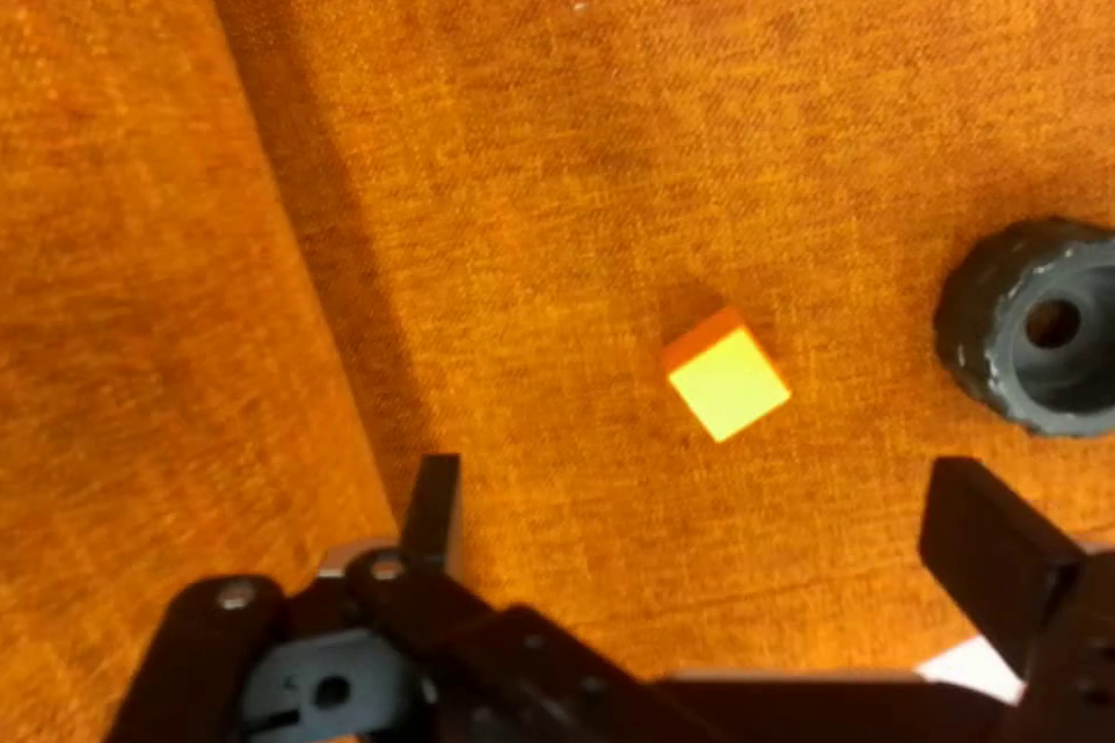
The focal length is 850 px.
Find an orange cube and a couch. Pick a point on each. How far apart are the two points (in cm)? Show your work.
Orange cube: at (729, 381), depth ≈ 23.5 cm
Couch: at (540, 195), depth ≈ 24.8 cm
Offset in the image plane ≈ 7.6 cm
Depth offset = 24.8 - 23.5 = 1.3 cm
Straight-line distance = √(offset in the image plane² + depth offset²) = √(7.6² + 1.3²) = 7.7 cm
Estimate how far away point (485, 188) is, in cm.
24.9
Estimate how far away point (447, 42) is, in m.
0.24
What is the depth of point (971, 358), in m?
0.23
